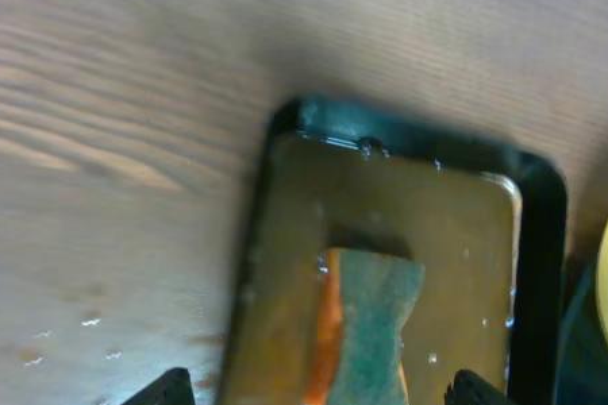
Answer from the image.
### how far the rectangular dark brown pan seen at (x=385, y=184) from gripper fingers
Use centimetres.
20.5 cm

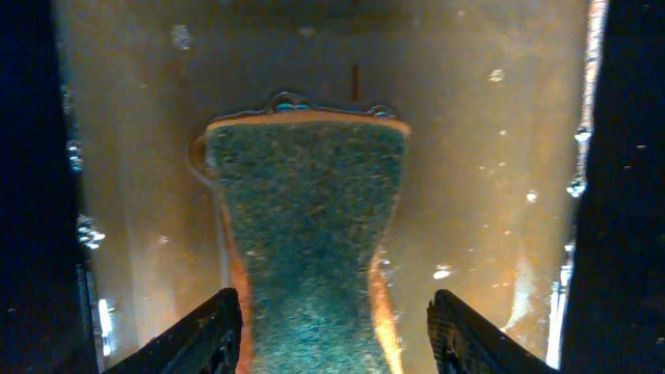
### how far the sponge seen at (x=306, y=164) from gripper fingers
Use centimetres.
4.1 cm

